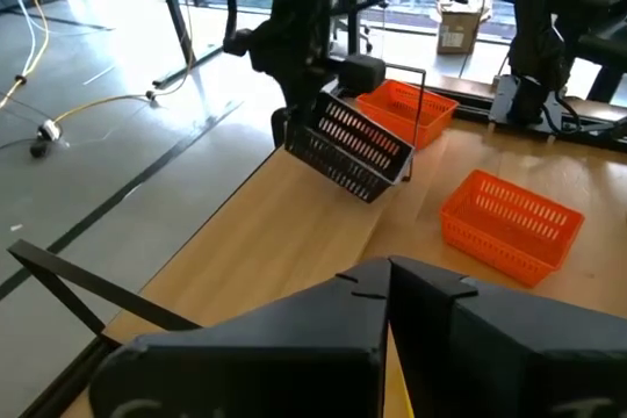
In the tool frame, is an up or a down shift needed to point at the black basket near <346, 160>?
Move down.
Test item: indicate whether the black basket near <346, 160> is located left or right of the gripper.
Left, that's it.
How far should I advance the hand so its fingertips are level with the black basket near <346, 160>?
About 0.384 m, forward only.
